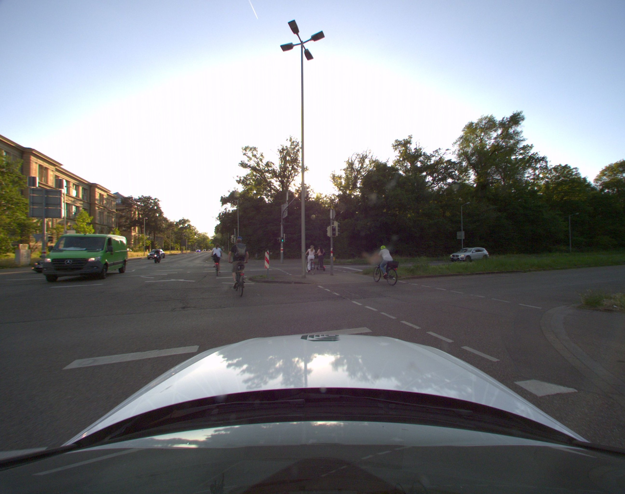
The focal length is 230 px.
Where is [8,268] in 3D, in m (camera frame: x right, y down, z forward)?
(-26.04, 1.93, 19.76)

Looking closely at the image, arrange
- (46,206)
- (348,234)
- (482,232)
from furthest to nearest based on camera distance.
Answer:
(482,232)
(348,234)
(46,206)

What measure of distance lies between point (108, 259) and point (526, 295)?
18437mm

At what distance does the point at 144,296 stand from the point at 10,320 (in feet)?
8.91

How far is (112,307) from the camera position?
20.0 feet

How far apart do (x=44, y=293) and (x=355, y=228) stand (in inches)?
1059

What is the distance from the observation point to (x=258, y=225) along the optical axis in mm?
33232

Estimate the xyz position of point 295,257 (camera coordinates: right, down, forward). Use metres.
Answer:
(-2.88, 1.57, 31.34)

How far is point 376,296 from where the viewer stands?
24.8 feet

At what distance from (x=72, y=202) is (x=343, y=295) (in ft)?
209

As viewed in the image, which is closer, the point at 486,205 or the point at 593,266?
the point at 593,266

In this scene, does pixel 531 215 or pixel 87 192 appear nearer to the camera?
pixel 531 215

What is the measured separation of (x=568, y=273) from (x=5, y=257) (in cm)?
4810

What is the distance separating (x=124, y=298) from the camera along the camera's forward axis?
7304mm

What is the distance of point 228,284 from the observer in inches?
388

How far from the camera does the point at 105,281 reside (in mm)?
10740

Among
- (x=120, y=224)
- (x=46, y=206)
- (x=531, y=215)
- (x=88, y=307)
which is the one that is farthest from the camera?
(x=120, y=224)

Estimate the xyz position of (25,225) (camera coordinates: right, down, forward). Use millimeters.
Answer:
(-30613, -2094, 24549)

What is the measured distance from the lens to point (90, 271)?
427 inches

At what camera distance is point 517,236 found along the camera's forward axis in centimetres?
3980

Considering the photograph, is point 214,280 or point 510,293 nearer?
point 510,293

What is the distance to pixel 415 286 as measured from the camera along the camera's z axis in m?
9.37

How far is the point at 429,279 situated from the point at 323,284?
5.77m
